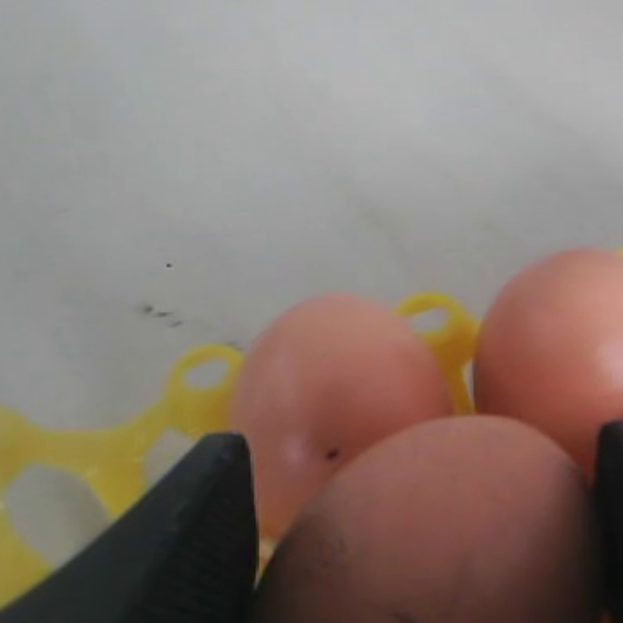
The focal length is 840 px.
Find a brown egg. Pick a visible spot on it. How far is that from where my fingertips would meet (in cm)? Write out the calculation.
Where the fingertips would meet: pixel (421, 492), depth ≈ 12.0 cm
Brown egg: pixel (435, 575), depth ≈ 9.4 cm
Forward = object depth − fingertip depth = 9.4 − 12.0 = -2.6 cm
Right of the fingertips ≈ 0.1 cm
Down from the fingertips ≈ 0.2 cm
Distance = √(forward² + right² + down²) = √((-2.6)² + 0.1² + 0.2²) = 2.6 cm
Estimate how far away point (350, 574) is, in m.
0.096
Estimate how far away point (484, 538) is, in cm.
9.7
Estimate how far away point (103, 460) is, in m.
0.195
